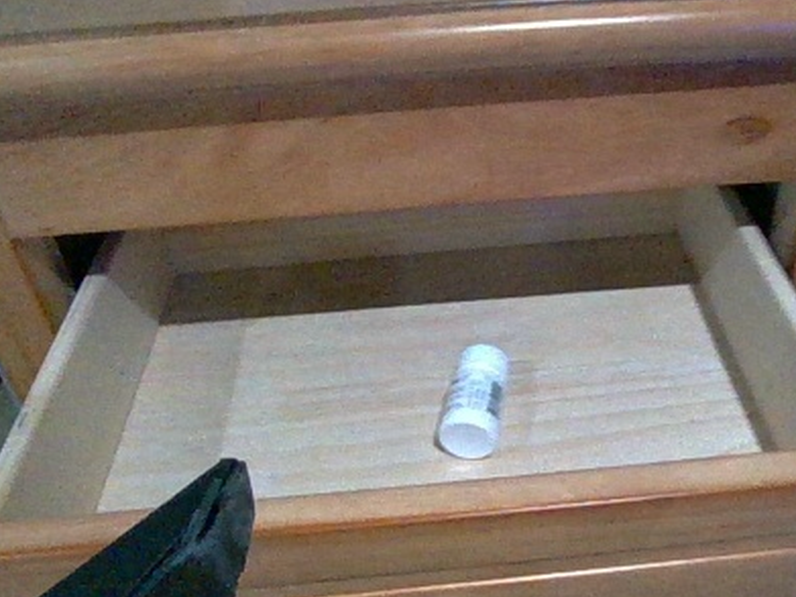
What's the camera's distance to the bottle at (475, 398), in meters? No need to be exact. From the lens, the bottle at (475, 398) is about 0.40 meters away.
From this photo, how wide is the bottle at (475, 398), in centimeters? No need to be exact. For the bottle at (475, 398), the width is 3 centimeters.
